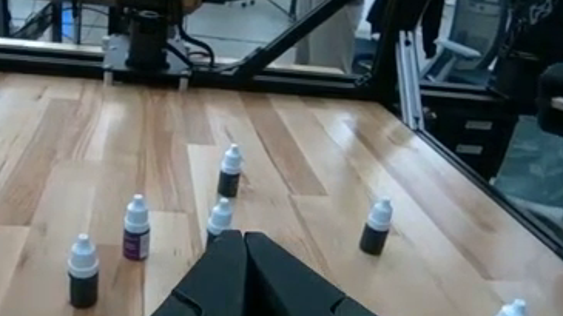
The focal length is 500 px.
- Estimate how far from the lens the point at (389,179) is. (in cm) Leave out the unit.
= 55.6
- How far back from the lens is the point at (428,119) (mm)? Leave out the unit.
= 762
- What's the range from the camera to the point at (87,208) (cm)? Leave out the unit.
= 39.6
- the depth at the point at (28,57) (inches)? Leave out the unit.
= 26.0
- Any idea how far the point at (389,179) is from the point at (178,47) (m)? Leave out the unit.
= 0.379
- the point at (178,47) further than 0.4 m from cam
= Yes.
